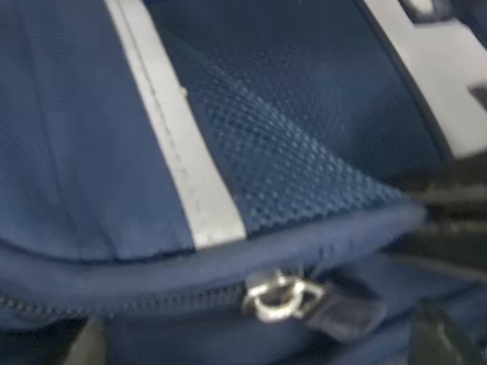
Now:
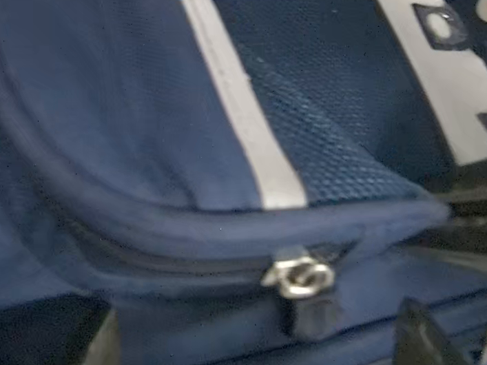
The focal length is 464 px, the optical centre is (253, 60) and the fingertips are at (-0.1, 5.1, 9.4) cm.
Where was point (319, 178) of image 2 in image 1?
[263, 199]
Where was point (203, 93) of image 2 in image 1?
[130, 119]
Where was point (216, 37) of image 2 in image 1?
[149, 49]
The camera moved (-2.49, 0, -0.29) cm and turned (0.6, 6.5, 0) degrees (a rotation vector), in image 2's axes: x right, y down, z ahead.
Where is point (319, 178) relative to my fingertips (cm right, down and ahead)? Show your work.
Same point in image 1: (263, 199)
Lens distortion: small
Without the rotation = (263, 199) rotated by (-0.6, -6.5, 0) degrees = (210, 205)
Shift in x = 210 - 319 = -109 px
Pixels from centre = 210 - 253 = -43 px
Depth = (focal length * move right - pixels from centre * move ahead) / shift = (464 * (-2.49) - (-43) * (-0.29)) / (-109) = (-1155.36 - 12.47) / (-109) = -1167.83 / (-109) = 10.7 cm
Right of the camera ~ 1.5 cm
Down from the camera ~ 2.5 cm
Offset = (right, down, depth) - fingertips = (1.5, 2.5, 10.7) - (-0.1, 5.1, 9.4) = (1.6, -2.6, 1.3) cm
Between the fingers? no
